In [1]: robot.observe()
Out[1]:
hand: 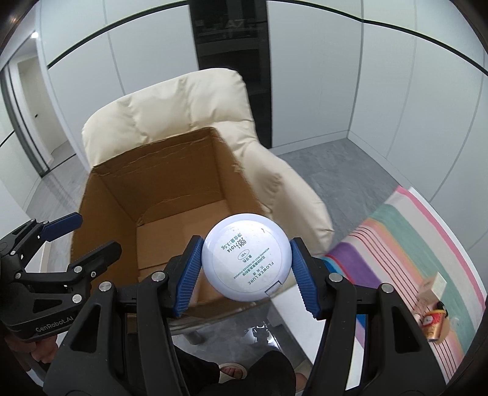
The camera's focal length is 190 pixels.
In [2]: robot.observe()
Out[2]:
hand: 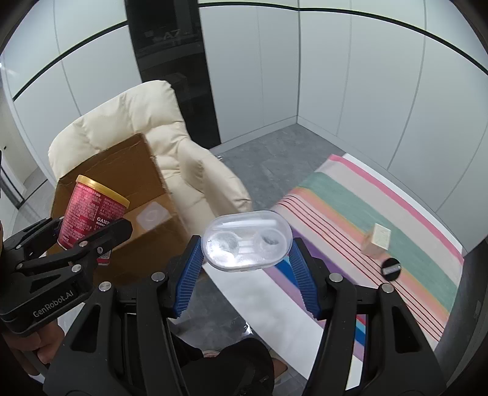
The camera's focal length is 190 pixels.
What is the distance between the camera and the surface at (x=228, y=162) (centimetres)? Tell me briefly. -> 127.8 cm, roughly.
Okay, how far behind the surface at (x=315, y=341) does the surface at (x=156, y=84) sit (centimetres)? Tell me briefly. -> The gap is 27.4 cm.
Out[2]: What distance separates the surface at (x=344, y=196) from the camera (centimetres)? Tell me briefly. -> About 43.2 cm from the camera.
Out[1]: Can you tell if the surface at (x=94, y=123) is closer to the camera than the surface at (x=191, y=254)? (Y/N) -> N.
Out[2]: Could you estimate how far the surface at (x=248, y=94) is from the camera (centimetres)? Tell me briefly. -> The surface at (x=248, y=94) sits about 115.3 cm away.
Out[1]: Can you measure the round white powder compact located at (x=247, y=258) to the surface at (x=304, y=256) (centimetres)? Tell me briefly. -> That's roughly 3.3 cm.
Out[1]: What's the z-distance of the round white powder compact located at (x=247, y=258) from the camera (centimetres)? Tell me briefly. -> I'd estimate 10.5 cm.
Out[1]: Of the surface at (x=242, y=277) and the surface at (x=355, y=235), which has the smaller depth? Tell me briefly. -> That would be the surface at (x=242, y=277).
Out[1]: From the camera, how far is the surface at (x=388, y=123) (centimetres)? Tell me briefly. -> Estimated at 94.6 cm.
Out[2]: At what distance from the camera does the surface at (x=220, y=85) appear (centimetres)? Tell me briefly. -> Maybe 100.7 cm.
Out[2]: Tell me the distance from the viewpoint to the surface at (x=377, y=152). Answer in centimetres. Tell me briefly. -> Roughly 100.5 cm from the viewpoint.
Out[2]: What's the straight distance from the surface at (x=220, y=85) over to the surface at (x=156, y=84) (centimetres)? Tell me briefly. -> Approximately 59.7 cm.
